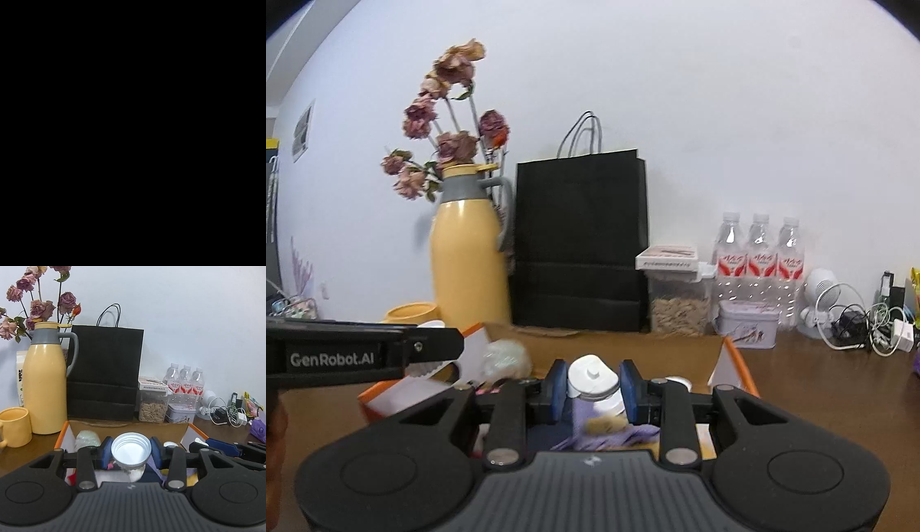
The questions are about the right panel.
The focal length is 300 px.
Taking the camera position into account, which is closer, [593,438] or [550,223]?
[593,438]

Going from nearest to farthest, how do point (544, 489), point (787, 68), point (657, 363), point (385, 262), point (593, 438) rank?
point (544, 489)
point (593, 438)
point (657, 363)
point (787, 68)
point (385, 262)

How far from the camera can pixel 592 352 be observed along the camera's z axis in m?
0.376

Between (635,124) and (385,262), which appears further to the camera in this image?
(385,262)

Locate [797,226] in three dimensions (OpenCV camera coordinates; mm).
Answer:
(389, -130, 474)

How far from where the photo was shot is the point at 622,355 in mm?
368

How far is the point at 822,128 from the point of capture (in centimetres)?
42.7

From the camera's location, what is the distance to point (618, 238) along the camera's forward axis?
51.0cm

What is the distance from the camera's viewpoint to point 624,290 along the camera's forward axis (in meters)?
0.524

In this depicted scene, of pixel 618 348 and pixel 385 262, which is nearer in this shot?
pixel 618 348

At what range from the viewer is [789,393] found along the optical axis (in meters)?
0.318

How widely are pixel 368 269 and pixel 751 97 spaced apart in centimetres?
131.6

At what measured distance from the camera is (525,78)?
594 millimetres

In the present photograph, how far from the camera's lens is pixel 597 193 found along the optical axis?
0.509 m

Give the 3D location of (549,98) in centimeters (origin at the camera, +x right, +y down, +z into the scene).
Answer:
(-10.2, -45.4, 59.2)

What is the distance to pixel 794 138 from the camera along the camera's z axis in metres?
0.459

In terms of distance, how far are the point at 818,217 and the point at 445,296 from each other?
28.62 inches

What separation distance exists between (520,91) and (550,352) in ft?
2.039

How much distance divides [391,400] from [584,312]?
0.381 m

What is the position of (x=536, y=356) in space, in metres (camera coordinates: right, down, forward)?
(-0.076, 0.082, 0.397)

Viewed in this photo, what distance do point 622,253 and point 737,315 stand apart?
21.9 cm

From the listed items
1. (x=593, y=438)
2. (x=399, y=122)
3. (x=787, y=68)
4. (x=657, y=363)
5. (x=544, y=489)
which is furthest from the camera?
(x=399, y=122)

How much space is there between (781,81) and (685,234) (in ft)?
1.387
